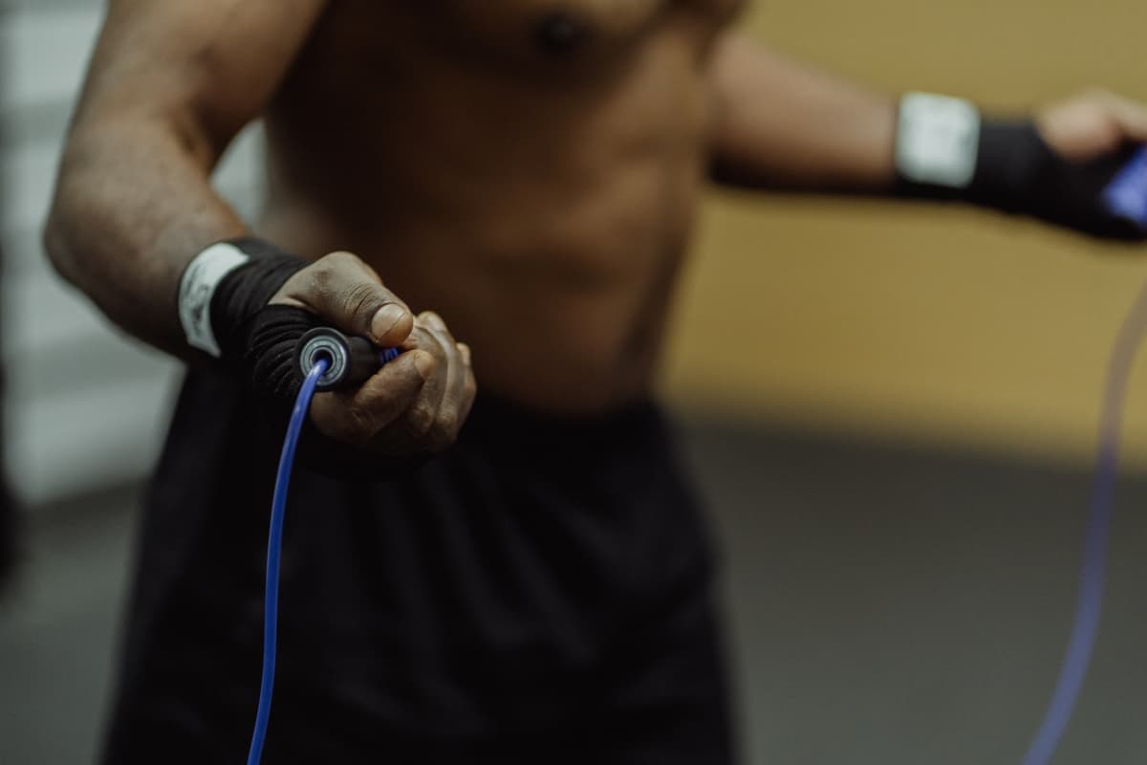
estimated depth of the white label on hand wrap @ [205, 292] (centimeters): 114.2
